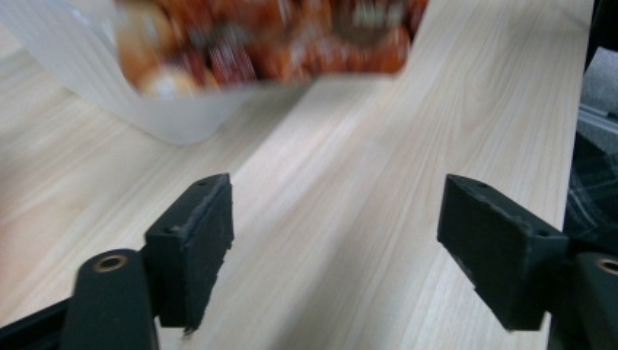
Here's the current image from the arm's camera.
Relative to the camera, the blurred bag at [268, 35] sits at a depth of 118 mm.
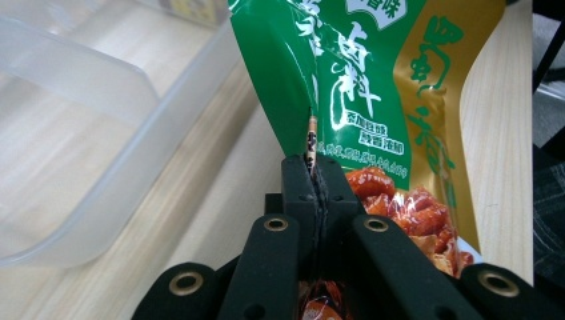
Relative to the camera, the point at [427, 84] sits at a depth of 163 mm.
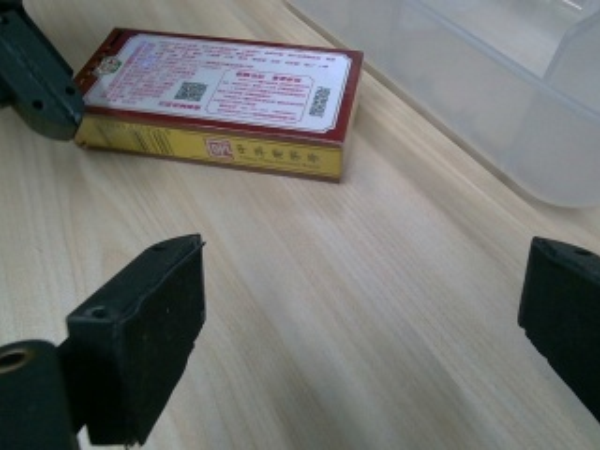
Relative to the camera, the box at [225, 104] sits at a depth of 162 mm.
